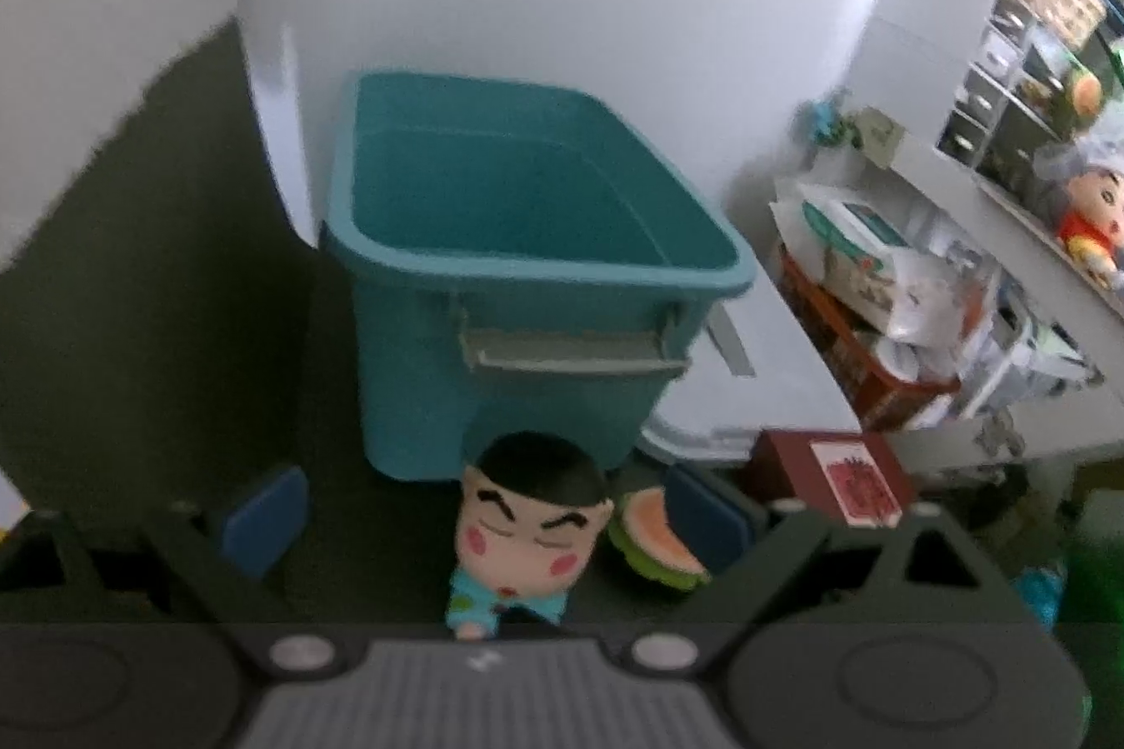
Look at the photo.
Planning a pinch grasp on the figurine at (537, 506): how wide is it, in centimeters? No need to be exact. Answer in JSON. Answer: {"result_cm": 5}
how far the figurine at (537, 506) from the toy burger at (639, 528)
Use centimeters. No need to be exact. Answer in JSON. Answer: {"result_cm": 9}
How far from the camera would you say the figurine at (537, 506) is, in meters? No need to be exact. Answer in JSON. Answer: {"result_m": 0.22}
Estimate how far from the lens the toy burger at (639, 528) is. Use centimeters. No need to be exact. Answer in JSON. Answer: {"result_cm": 28}
